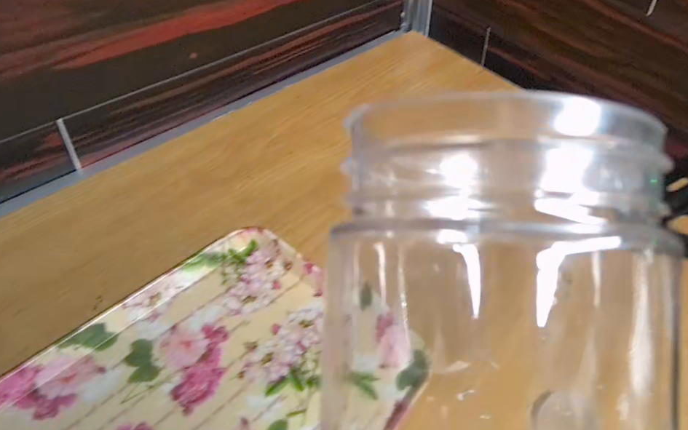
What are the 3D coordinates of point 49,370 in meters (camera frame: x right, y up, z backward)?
(-0.183, -0.096, -0.394)

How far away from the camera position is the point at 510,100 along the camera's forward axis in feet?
0.208

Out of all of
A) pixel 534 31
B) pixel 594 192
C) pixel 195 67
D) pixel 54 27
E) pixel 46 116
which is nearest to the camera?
pixel 594 192

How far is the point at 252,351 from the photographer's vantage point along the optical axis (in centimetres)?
40.0

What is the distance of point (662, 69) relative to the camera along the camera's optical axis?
1.823 feet

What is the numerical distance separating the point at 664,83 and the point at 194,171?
56.8 centimetres

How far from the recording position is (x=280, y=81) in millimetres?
669

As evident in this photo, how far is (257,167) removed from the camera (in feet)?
1.774

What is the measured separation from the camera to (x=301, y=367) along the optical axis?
390 millimetres

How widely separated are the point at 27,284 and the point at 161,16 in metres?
0.243

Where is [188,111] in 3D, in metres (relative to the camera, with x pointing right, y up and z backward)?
(-0.155, 0.104, -0.596)

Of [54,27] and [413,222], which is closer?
[413,222]

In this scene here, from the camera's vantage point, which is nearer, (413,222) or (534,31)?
(413,222)

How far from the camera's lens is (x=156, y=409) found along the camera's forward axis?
0.374 m

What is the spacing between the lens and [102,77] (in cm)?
51.6

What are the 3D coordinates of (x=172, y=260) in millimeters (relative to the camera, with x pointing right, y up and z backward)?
(-131, -35, -461)

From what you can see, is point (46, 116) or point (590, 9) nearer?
point (46, 116)

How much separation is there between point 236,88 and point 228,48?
47mm

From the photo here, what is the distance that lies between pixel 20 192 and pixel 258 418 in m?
0.304

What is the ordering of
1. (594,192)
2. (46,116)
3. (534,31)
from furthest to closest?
(534,31) → (46,116) → (594,192)

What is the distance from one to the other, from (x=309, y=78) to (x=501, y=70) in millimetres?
300

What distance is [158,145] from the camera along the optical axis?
558mm

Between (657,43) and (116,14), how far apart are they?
587 millimetres
